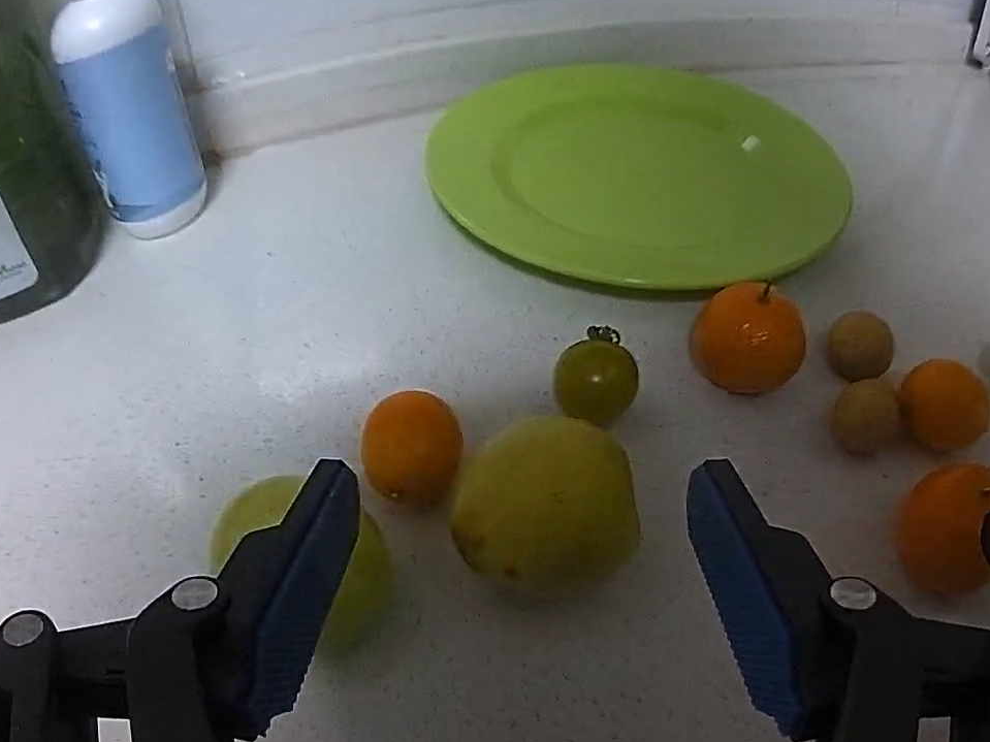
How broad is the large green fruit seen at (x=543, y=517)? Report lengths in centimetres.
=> It measures about 5 centimetres.
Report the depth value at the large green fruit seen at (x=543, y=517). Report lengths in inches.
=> Roughly 6 inches from the viewpoint.
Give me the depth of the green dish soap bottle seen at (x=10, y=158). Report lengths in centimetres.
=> About 22 centimetres from the camera.
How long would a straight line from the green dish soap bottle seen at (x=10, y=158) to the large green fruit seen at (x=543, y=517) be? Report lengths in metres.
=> 0.28 metres
